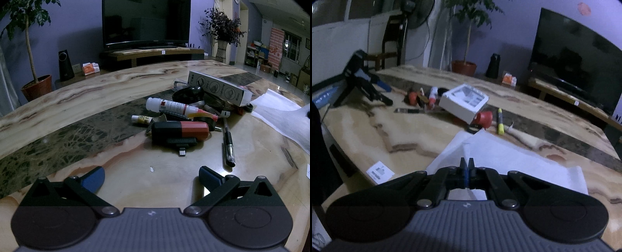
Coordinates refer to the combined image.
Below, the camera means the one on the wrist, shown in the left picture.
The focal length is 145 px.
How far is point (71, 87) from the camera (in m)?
0.404
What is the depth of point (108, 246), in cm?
3.5
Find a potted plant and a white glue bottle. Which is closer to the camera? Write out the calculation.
Potted plant: at (37, 87), depth ≈ 64.6 cm
White glue bottle: at (166, 105), depth ≈ 23.9 cm
Compare the depths: 23.9 < 64.6
Closer: white glue bottle
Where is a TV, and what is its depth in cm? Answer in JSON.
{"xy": [145, 21], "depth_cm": 103.6}
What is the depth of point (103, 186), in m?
0.143
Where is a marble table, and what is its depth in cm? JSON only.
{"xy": [77, 108], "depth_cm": 28.3}
